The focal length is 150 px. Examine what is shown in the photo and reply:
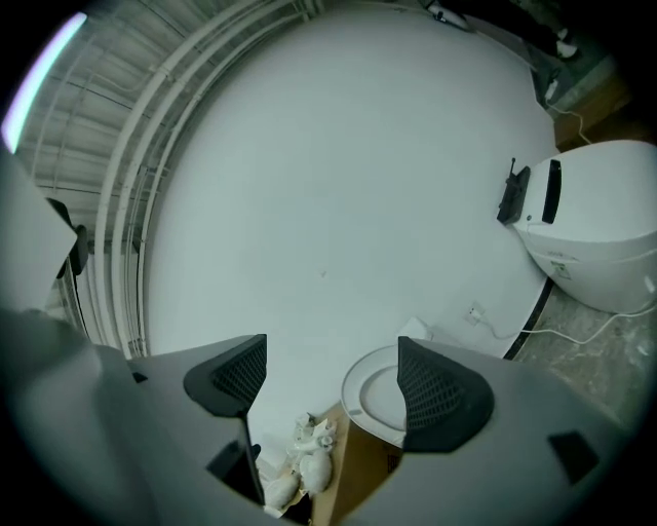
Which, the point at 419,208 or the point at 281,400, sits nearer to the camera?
the point at 419,208

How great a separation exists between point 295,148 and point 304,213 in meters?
0.306

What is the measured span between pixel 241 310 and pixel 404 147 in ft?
3.300

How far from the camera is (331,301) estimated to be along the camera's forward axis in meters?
0.585

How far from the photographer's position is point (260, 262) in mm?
633

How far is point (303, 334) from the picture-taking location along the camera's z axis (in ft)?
2.010

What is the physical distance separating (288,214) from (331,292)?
35.1 cm

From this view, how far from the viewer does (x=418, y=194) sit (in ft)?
1.646

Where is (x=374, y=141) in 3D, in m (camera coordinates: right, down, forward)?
(0.174, -0.483, 0.515)

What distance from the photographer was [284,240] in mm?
607

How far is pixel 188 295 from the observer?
29.43 inches

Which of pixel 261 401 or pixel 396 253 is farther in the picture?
pixel 261 401

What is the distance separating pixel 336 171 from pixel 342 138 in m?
0.158

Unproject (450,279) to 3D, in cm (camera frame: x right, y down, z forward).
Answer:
(45.2, 6.6, 50.0)

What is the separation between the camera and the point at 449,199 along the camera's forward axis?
1.572ft

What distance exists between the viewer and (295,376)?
2.075 feet

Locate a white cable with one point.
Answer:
(573, 340)

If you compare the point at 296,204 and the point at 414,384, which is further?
the point at 296,204
